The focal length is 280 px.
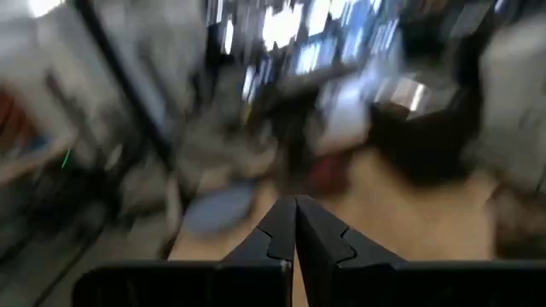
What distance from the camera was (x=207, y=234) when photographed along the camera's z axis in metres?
0.646

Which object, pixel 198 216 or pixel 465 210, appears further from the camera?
pixel 198 216

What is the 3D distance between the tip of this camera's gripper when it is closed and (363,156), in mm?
649

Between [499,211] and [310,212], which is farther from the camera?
[499,211]

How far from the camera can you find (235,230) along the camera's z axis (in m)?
0.624

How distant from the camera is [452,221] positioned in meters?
0.464

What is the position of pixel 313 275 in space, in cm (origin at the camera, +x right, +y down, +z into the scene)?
(1.3, 3.6, 8.4)

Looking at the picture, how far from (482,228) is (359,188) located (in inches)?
9.10

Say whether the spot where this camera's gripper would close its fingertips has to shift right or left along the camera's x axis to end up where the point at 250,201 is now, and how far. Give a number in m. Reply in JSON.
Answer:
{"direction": "left", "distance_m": 0.061}

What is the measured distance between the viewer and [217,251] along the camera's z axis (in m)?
0.588

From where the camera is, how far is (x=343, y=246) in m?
0.065

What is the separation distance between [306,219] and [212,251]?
55.0 cm

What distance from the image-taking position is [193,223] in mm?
706

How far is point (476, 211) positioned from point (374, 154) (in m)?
0.270

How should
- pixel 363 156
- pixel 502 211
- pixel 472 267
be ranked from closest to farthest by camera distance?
pixel 472 267 < pixel 502 211 < pixel 363 156

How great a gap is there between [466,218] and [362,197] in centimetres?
18.5

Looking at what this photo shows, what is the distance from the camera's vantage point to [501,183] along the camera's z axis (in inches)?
19.67

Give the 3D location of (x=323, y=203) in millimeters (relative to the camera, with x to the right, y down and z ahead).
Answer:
(117, 105, 608)

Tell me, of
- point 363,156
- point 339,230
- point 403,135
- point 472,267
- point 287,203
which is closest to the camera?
point 472,267

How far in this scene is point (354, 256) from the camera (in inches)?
2.38

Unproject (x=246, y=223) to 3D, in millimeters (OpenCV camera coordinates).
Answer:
(-55, 155, 636)

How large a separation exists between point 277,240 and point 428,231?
0.484 m

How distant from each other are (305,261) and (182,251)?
0.600 meters

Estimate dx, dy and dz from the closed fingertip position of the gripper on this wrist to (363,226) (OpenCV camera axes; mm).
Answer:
(164, 114, 406)

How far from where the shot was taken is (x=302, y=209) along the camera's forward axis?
93mm

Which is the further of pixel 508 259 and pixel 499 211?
pixel 499 211

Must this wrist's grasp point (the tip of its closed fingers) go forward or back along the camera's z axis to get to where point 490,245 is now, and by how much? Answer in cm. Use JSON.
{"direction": "forward", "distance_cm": 30.0}
